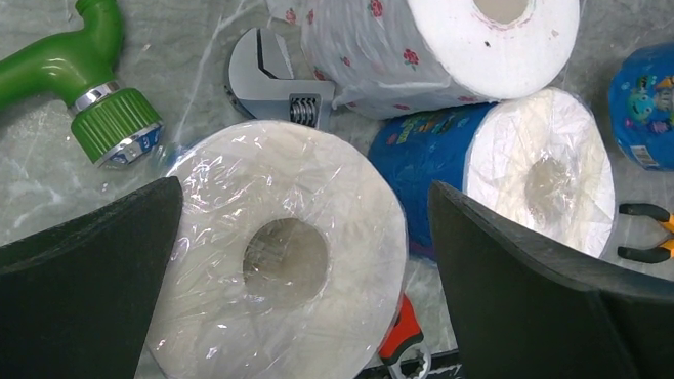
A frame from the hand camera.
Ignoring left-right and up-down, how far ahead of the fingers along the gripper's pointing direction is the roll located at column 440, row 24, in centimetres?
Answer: 7.7 centimetres.
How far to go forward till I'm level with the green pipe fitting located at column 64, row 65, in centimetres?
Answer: 7.5 centimetres.
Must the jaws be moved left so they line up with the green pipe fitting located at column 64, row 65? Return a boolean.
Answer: True
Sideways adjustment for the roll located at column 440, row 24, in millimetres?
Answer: 57 millimetres right.
